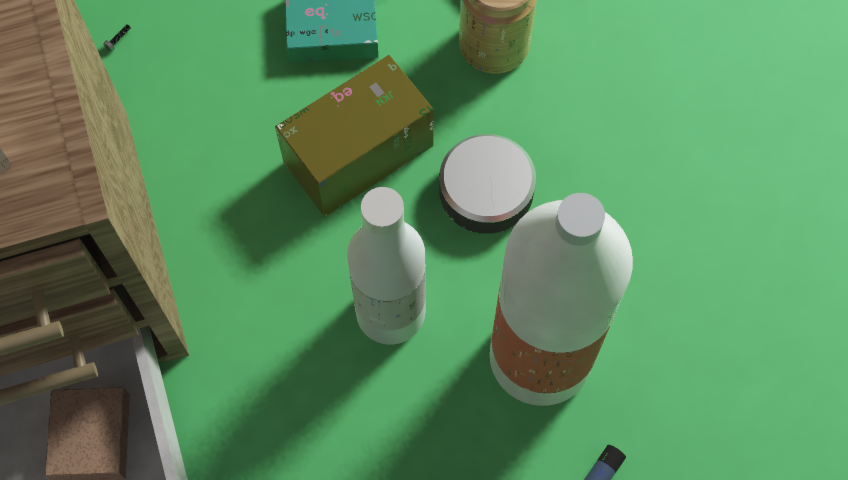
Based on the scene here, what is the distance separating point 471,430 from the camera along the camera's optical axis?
3.566 ft

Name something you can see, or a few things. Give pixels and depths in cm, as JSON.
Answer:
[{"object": "box", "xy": [356, 135], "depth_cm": 110.6}, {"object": "can", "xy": [486, 183], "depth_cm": 113.2}]

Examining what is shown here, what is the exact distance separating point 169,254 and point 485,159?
0.29m

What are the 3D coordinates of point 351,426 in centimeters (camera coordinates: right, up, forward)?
(-6.1, -15.6, 108.8)

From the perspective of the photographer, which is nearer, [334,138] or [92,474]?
[92,474]

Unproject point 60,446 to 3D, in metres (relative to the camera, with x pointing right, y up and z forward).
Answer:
(-0.290, -0.165, 1.038)

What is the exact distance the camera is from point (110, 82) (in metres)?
1.12

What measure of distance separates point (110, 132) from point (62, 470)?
10.67 inches

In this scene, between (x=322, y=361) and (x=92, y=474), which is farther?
(x=322, y=361)

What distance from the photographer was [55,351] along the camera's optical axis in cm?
97.6

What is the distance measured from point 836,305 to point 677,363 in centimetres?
15.1

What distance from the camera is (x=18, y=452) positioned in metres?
1.06

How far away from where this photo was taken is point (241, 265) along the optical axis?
1142 mm

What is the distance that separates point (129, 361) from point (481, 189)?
0.33 m

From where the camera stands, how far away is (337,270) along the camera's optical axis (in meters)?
1.14

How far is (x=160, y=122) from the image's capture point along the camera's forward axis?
1193mm

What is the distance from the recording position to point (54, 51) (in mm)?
872

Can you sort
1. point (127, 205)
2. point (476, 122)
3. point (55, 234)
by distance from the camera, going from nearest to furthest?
point (55, 234), point (127, 205), point (476, 122)
